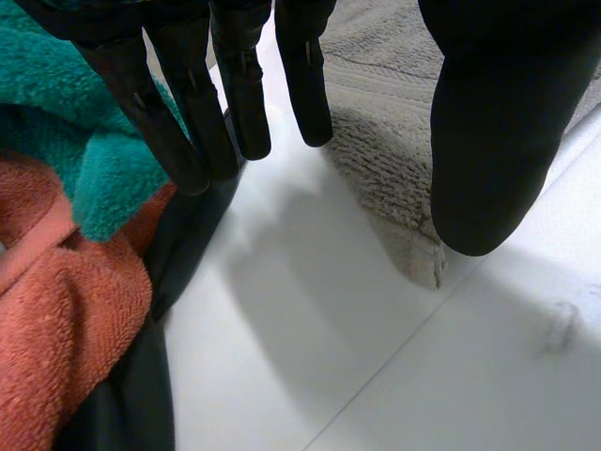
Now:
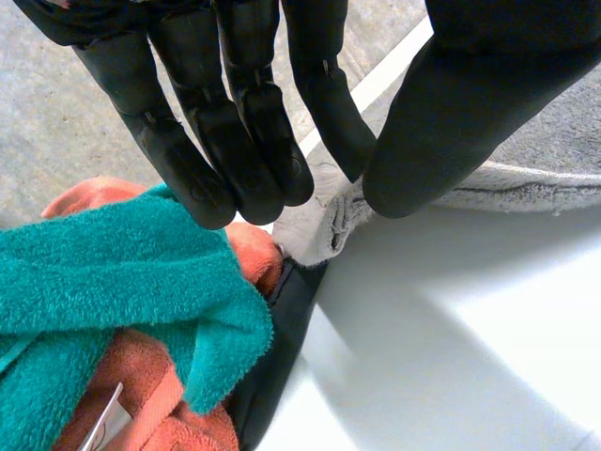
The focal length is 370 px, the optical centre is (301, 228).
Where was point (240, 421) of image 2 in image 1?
[157, 269]
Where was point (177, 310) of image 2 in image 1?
[53, 86]
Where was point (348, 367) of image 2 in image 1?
[284, 201]
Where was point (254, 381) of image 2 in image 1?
[174, 229]
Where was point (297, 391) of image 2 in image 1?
[225, 238]
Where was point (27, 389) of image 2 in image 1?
out of view
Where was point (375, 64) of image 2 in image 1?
out of view
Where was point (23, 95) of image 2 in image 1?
out of view
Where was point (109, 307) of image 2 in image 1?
out of view
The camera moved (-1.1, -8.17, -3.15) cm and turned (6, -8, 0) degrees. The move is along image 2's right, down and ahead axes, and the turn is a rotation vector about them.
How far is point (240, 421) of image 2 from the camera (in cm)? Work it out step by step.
Match in image 1: (157, 269)
Lens distortion: small
With the camera's turn undone = (157, 269) rotated by (-6, 8, 0) degrees = (212, 306)
Disparity in y = 306 - 421 = -115 px
Pixels from centre = 306 - 228 = 78 px
Depth = (focal length × move down - pixels from centre × move ahead) / disparity = (370 × (-8.17) - 78 × (-3.15)) / (-115) = (-3022.9 - (-245.7)) / (-115) = -2777.2 / (-115) = 24.1 cm
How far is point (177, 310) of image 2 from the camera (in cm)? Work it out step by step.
Match in image 1: (53, 86)
Lens distortion: small
With the camera's turn undone = (53, 86) rotated by (-6, 8, 0) degrees = (128, 138)
Disparity in y = 138 - 310 = -172 px
Pixels from centre = 138 - 228 = -90 px
Depth = (focal length × move down - pixels from centre × move ahead) / disparity = (370 × (-8.17) - (-90) × (-3.15)) / (-172) = (-3022.9 - 283.5) / (-172) = -3306.4 / (-172) = 19.2 cm
